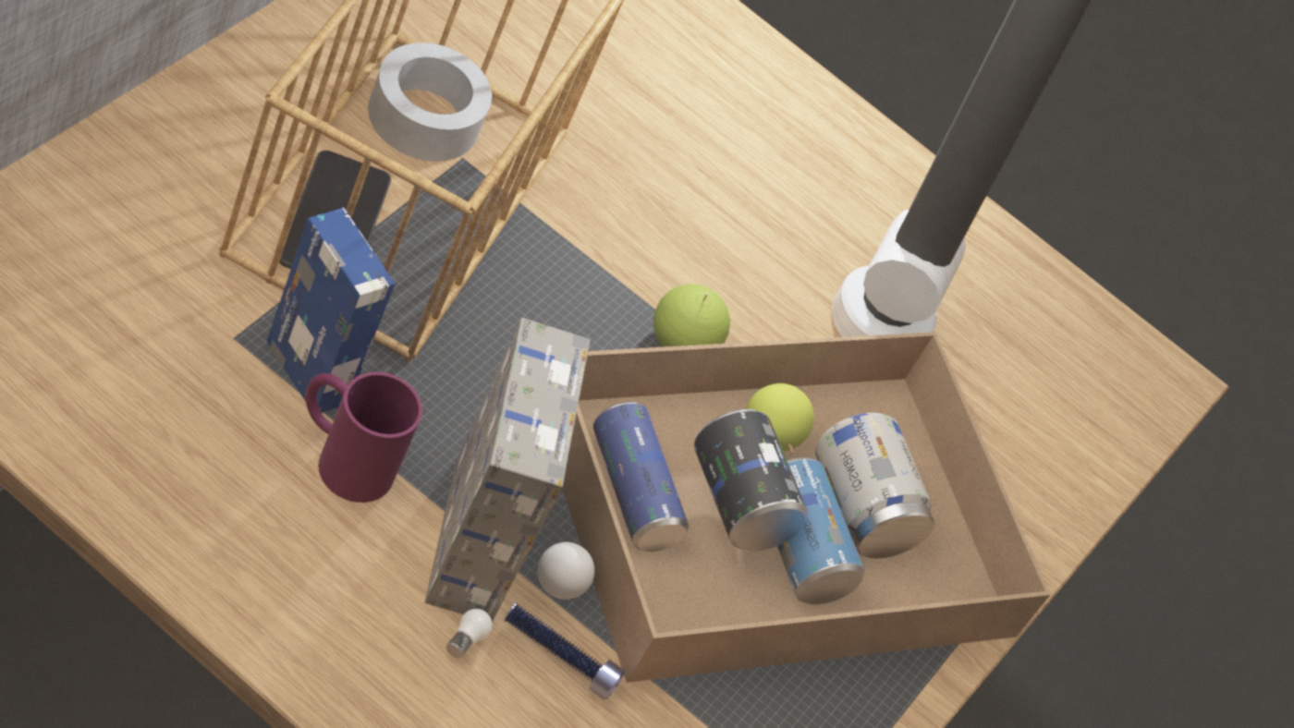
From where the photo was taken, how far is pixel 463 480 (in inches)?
86.97

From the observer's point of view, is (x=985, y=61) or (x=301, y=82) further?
(x=301, y=82)

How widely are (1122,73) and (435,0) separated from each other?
5.312 ft

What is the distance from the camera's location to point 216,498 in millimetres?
2213

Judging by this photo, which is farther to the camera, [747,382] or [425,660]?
[747,382]

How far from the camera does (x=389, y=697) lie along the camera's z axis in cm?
214.9

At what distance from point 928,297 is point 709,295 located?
214mm

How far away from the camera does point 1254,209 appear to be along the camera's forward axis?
12.735ft

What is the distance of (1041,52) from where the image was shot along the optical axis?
89.08 inches

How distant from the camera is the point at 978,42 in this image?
153.97 inches

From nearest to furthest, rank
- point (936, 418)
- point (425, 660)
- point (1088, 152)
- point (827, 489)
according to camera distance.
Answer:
1. point (425, 660)
2. point (827, 489)
3. point (936, 418)
4. point (1088, 152)

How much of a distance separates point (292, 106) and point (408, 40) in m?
0.41

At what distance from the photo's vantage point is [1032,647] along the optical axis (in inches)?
127.19

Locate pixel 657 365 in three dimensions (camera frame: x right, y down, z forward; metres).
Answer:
(0.010, 0.001, 2.393)

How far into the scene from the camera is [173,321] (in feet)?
7.58

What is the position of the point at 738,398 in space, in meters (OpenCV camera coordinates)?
(0.088, 0.033, 2.467)

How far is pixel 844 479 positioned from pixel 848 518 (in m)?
0.04
